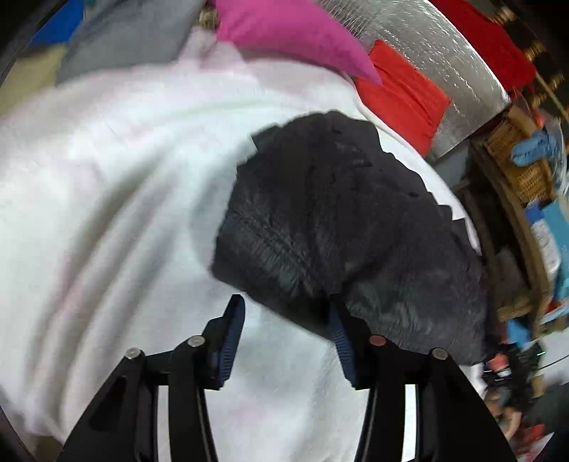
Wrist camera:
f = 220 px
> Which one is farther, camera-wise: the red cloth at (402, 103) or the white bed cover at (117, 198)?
the red cloth
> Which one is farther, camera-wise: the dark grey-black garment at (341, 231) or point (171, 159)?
point (171, 159)
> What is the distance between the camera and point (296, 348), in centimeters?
~14.2 cm
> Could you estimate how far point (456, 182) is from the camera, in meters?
~0.898 m
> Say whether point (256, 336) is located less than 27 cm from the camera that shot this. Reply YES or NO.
YES
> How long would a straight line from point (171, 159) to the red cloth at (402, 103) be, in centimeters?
~77.0 cm
